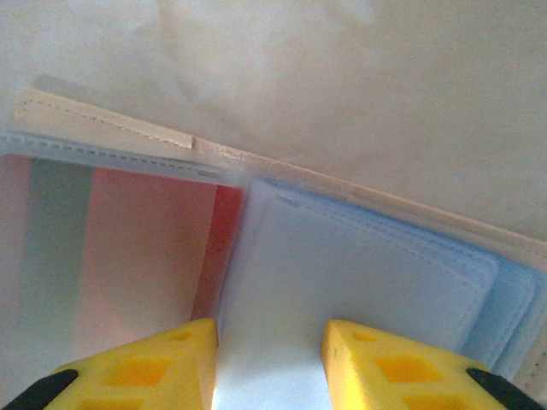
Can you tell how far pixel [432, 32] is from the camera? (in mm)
Looks like 77 millimetres.
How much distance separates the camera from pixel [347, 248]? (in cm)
Maybe 8.4 centimetres.
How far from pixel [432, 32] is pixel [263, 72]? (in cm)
Around 4.1 centimetres.
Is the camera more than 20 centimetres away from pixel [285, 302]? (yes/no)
no
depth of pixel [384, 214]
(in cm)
That's 8.5 centimetres.
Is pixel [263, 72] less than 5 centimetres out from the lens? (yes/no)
no
